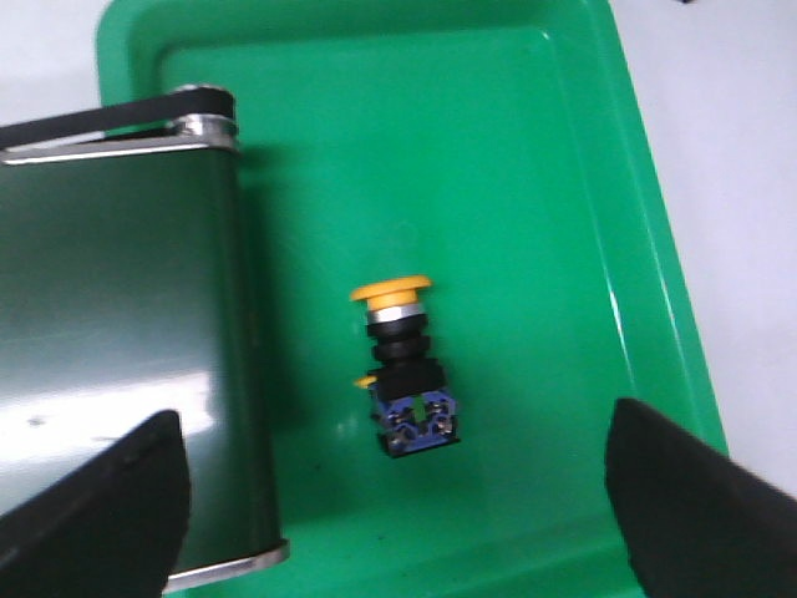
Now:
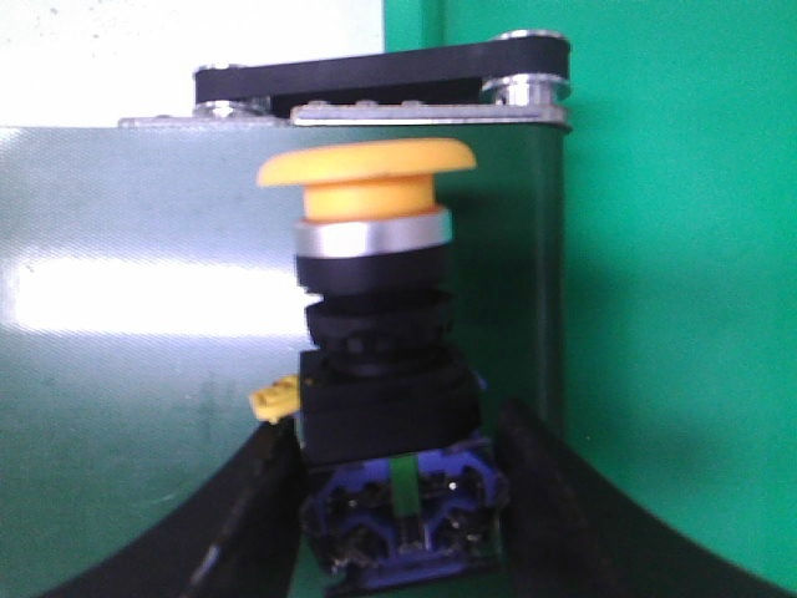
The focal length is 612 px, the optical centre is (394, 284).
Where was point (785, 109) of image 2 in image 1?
[436, 138]
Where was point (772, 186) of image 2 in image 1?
[437, 193]
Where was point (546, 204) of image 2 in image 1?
[225, 206]
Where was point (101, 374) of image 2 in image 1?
out of view
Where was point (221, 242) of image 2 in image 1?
out of view
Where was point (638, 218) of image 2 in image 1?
[341, 228]
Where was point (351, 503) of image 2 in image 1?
moved
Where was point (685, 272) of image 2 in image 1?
[383, 264]
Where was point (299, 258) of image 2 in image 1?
moved
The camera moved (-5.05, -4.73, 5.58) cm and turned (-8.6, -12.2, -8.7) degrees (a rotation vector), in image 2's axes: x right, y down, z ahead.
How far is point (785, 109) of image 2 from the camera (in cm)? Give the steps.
Match in image 1: (436, 138)
Lens distortion: small
Corrected for the turn = (436, 138) rotated by (8.6, 12.2, 8.7) degrees = (608, 47)
Disparity in x = 608 - 785 = -177 px
Pixels from centre = 608 - 394 = 214 px
Depth = (focal length · move right - pixels from centre · move ahead) / disparity = (612 · (-5.05) - 214 · 5.58) / (-177) = (-3090.6 - 1194.12) / (-177) = -4284.72 / (-177) = 24.2 cm
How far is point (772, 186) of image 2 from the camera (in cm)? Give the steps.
Match in image 1: (437, 193)
Lens distortion: small
Corrected for the turn = (437, 193) rotated by (8.6, 12.2, 8.7) degrees = (598, 109)
Disparity in x = 598 - 772 = -174 px
Pixels from centre = 598 - 394 = 204 px
Depth = (focal length · move right - pixels from centre · move ahead) / disparity = (612 · (-5.05) - 204 · 5.58) / (-174) = (-3090.6 - 1138.32) / (-174) = -4228.92 / (-174) = 24.3 cm
